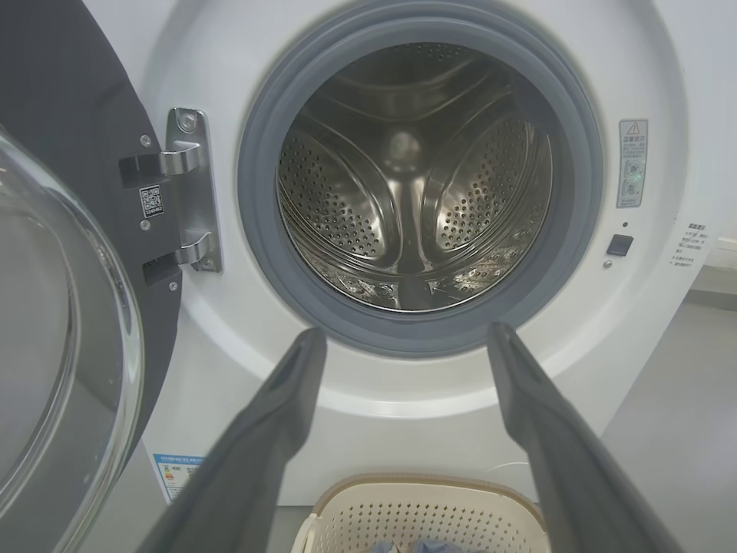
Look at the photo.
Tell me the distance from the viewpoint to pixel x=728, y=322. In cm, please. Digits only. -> 109.3
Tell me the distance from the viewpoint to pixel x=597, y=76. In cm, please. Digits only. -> 27.1
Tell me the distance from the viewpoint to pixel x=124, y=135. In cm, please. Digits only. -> 23.9
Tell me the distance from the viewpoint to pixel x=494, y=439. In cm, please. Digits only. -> 47.2
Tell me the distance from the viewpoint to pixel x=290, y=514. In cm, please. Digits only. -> 54.4
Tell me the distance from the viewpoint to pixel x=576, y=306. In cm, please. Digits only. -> 38.8
